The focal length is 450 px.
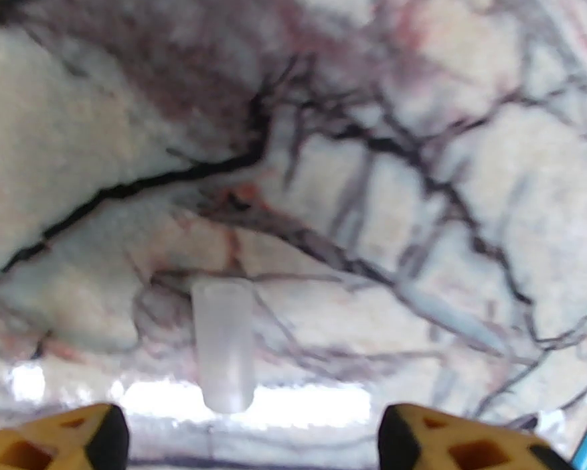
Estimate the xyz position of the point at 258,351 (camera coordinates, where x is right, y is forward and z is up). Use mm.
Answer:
(-10, 125, -33)

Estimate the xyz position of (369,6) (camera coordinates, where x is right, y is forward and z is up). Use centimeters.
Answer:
(2.3, 11.5, 6.5)

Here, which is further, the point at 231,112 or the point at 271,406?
the point at 271,406

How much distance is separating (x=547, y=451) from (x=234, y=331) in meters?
0.087

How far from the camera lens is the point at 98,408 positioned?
0.082m

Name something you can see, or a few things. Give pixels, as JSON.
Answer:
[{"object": "clear pen cap", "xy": [223, 345]}]

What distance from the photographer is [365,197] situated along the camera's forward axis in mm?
126

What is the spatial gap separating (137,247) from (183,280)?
0.015m

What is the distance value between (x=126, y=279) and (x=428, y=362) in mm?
107

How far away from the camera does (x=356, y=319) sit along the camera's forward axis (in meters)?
0.134

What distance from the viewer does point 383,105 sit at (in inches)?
4.82

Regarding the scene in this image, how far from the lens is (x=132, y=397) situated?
114 mm

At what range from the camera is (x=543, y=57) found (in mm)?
145

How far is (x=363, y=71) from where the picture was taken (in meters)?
0.118

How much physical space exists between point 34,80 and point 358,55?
8.6 cm

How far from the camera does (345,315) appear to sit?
5.22 inches

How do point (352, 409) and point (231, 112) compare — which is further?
point (352, 409)

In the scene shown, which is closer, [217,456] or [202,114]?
[202,114]
